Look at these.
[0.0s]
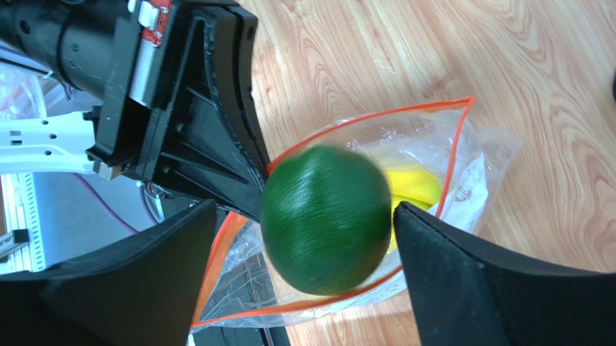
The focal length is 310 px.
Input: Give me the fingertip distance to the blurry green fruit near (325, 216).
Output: Approx. 23 mm
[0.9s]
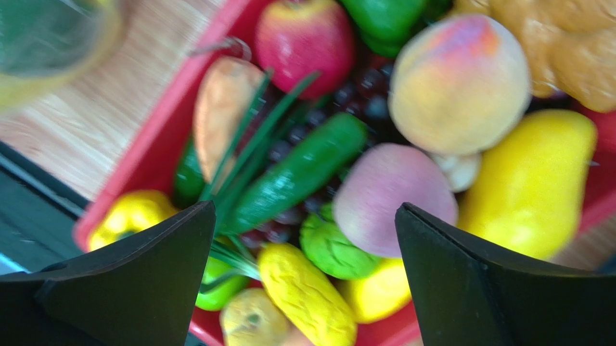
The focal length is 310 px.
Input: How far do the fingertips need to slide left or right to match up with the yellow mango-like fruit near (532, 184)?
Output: Right: 143 mm
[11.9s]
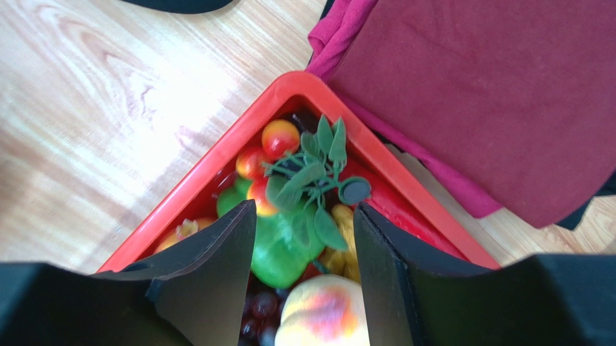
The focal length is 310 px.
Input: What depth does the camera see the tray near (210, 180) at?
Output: Approx. 197 mm
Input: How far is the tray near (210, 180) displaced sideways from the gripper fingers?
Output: Left: 59 mm
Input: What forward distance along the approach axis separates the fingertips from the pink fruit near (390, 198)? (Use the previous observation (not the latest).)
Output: Approx. 20 mm
